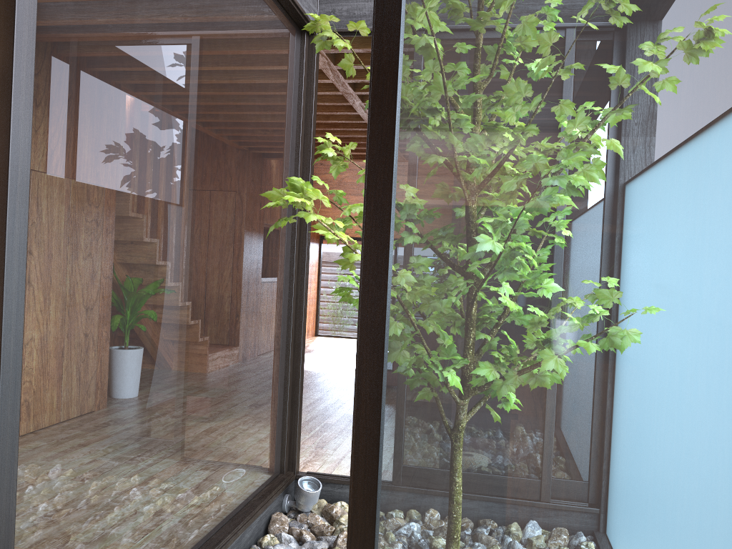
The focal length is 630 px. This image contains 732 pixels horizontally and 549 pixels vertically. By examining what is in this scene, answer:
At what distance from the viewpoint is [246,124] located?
2586 millimetres

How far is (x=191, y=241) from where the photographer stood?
2.16 meters

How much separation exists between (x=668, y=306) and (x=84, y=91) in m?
1.41

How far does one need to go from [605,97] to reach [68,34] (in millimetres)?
1236

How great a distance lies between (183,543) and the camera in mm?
2224

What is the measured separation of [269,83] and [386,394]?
208cm

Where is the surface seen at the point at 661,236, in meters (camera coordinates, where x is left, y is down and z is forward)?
(-0.45, -0.07, 1.01)

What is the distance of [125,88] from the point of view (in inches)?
68.6

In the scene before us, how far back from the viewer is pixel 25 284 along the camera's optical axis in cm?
131

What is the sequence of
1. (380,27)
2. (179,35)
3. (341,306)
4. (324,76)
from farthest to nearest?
(341,306) > (324,76) > (179,35) > (380,27)

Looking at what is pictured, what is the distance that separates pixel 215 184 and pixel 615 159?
1638 mm

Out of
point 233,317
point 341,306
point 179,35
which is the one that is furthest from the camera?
point 341,306

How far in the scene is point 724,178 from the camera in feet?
3.26

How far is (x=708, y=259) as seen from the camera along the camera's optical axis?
1.00 metres

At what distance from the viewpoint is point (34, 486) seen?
4.83 feet

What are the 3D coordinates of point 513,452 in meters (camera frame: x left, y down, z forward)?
(-0.23, 0.29, 1.05)

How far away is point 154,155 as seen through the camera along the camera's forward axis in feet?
6.26

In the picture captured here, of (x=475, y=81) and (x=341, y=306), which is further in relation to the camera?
(x=341, y=306)

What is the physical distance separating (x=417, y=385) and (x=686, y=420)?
1.41ft

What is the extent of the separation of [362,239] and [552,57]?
17.2 inches

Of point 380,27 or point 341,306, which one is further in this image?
point 341,306

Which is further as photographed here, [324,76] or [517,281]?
[324,76]

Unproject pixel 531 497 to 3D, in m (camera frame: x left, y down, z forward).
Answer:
(-0.26, 0.36, 1.05)
